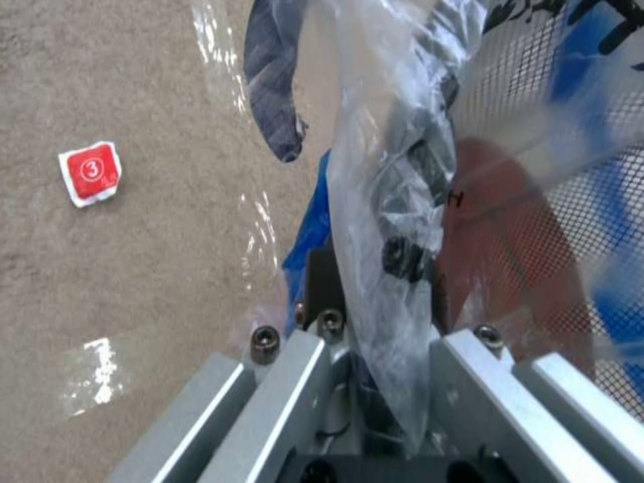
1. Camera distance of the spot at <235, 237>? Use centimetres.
Roughly 34.9 centimetres
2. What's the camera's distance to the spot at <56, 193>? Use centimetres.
Roughly 30.0 centimetres
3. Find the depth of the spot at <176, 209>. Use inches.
Roughly 13.2 inches
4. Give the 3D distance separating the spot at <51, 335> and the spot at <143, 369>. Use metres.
Roughly 0.076 metres
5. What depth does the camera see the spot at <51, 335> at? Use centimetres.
Roughly 27.6 centimetres
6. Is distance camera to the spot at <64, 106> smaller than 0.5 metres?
Yes
